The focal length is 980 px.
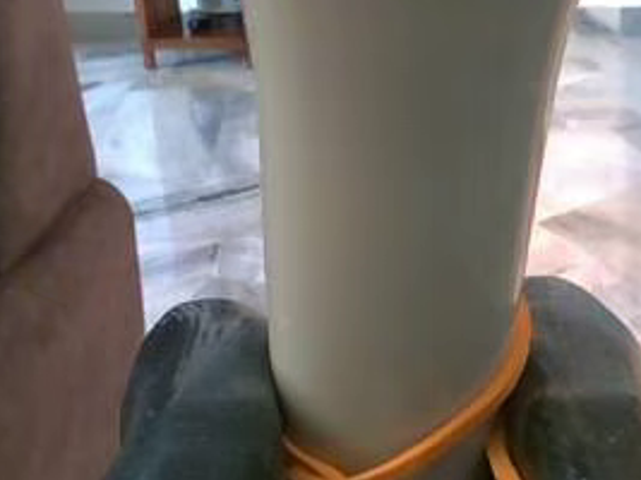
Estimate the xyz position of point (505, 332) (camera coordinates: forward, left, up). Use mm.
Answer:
(74, -14, -7)

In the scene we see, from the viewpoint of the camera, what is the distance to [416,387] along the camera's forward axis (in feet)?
0.234

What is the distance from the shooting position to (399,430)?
0.242 ft

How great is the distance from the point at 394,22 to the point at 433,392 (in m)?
0.027

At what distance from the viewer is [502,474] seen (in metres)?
0.074

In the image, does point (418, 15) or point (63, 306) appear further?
point (63, 306)

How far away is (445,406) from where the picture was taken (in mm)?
73

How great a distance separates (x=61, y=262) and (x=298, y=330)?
2.637 feet

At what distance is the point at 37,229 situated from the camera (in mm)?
832

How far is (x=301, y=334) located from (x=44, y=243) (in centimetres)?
80.1

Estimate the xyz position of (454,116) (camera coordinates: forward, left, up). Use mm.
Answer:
(63, -9, 8)

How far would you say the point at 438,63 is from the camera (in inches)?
2.41

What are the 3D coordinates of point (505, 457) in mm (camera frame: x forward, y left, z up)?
(75, -14, -17)

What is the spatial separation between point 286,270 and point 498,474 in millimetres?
23

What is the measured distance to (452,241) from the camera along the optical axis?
6.7 centimetres

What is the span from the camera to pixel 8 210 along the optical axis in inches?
31.74

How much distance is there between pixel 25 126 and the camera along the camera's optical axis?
821 mm

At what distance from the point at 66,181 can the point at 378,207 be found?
2.751ft
